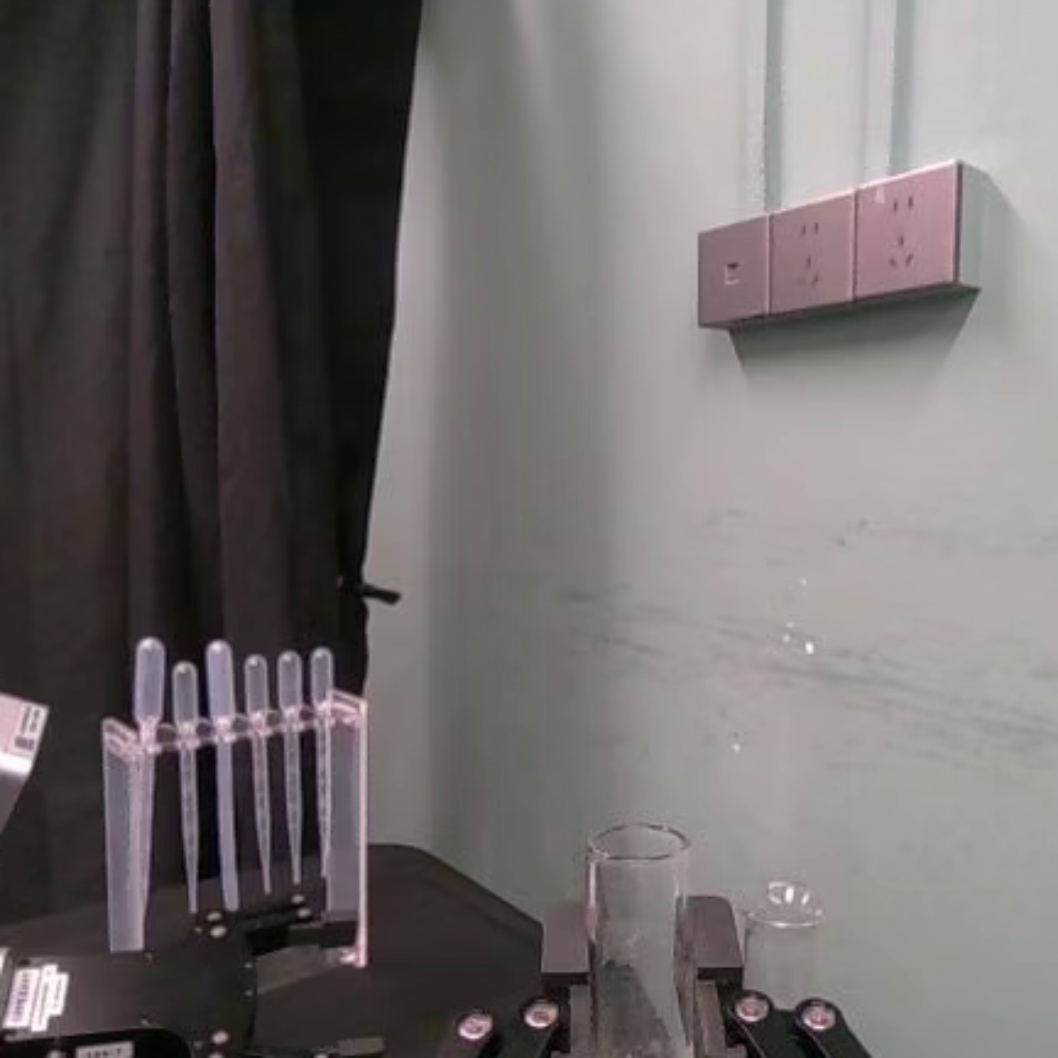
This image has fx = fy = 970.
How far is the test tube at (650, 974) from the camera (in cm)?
16.0
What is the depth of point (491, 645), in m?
1.31
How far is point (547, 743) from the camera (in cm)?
122.2
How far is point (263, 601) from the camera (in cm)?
95.9
